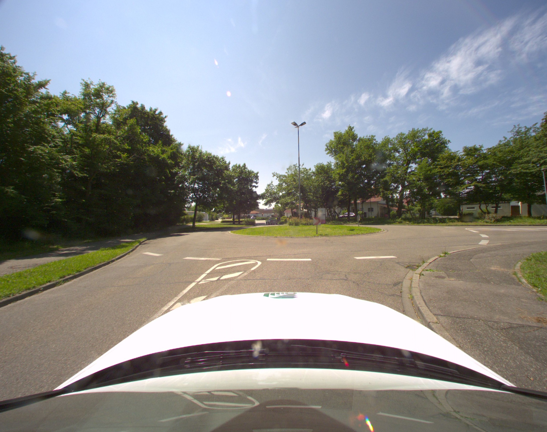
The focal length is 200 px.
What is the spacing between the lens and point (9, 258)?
7.96 meters

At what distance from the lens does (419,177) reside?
97.8 ft

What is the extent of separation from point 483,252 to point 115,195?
2195 cm

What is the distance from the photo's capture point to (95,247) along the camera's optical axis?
1081 cm

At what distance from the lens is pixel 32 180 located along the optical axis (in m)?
11.0

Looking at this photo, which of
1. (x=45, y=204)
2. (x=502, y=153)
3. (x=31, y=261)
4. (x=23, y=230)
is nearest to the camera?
(x=31, y=261)

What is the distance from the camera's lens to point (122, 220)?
17.3 meters

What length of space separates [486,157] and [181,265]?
34978 millimetres

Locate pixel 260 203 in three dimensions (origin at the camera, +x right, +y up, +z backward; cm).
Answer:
(-355, 240, -4261)

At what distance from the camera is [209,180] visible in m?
23.5

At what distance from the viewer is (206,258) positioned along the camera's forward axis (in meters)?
7.39

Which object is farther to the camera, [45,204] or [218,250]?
[45,204]

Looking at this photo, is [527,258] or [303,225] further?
[303,225]

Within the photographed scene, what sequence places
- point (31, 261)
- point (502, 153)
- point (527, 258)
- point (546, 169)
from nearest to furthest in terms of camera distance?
point (527, 258) → point (31, 261) → point (546, 169) → point (502, 153)

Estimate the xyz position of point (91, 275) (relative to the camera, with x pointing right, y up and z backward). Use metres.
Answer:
(-5.23, -1.69, -5.76)

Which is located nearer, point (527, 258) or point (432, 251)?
point (527, 258)

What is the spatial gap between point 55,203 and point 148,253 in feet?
23.0

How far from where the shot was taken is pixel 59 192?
14.4 metres

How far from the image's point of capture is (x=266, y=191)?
134ft

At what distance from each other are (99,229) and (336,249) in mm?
17178

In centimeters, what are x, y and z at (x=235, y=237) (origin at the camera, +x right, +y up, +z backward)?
(-286, -152, -1396)

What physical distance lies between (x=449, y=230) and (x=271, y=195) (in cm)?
3004

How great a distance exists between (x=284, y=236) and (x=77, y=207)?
14.8 metres
